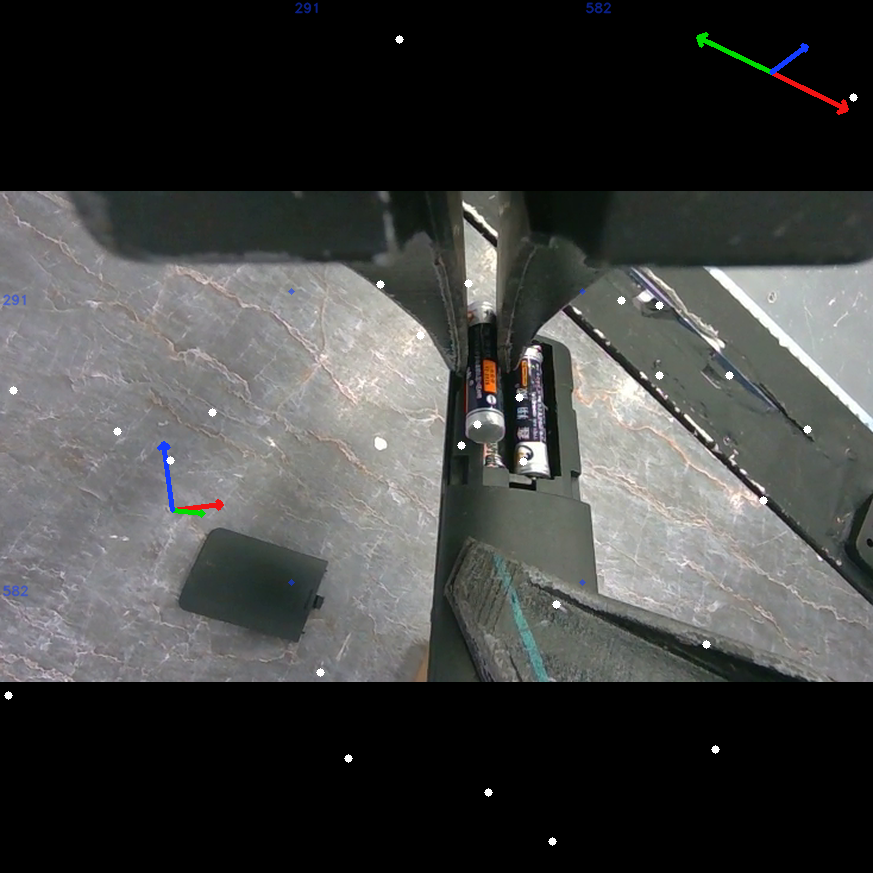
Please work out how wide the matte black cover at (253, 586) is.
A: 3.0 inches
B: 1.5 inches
B

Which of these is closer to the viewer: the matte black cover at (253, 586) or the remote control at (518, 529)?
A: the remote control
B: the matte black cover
A

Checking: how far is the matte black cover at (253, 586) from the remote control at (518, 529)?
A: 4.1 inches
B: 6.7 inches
B

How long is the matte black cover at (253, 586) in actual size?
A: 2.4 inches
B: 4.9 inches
A

